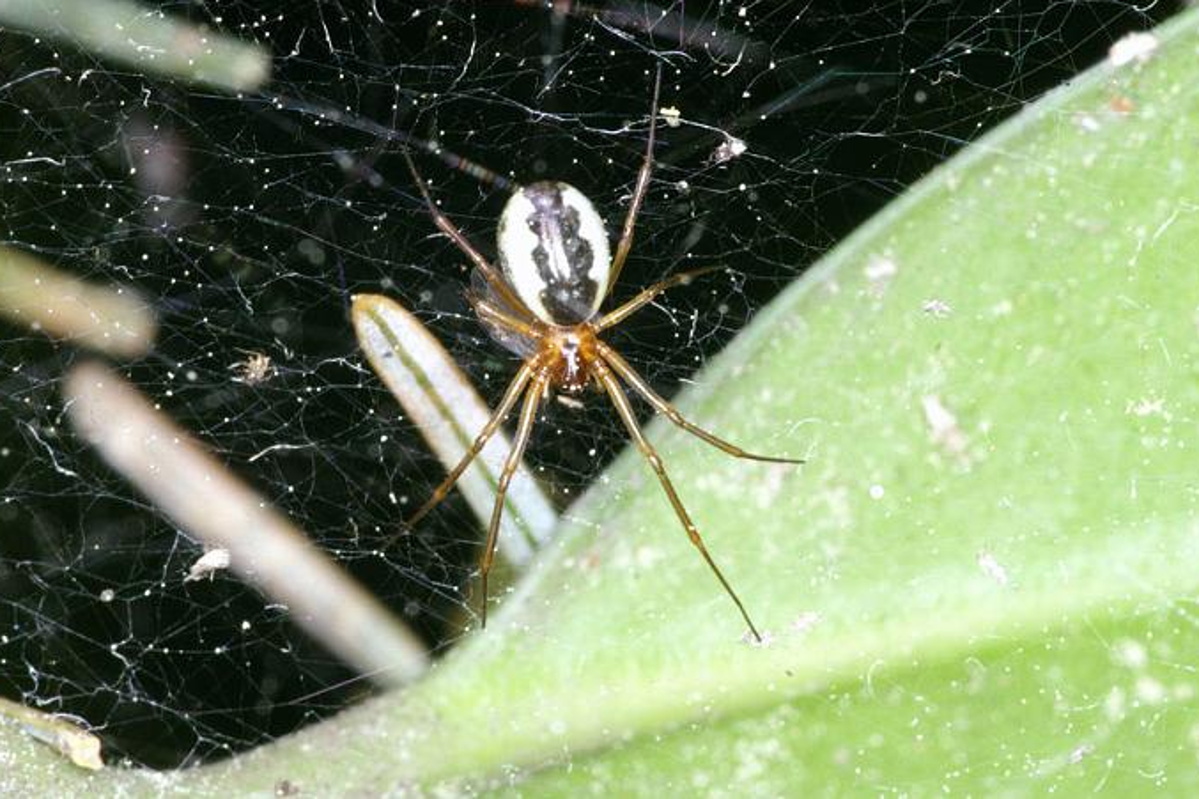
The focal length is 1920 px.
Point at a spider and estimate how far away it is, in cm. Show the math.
Position in the image: (567, 330)
Endpoints: (541, 181), (758, 638)
Size in the image = √((758 − 541)² + (638 − 181)²) = 506 px
Real size ≈ 1.3 cm
Depth = focal length × real size ÷ size in the image = 1920 × 1.3 ÷ 506 = 4.9 cm
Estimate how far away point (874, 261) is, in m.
0.041
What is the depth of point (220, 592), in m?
0.051
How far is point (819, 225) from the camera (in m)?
0.051
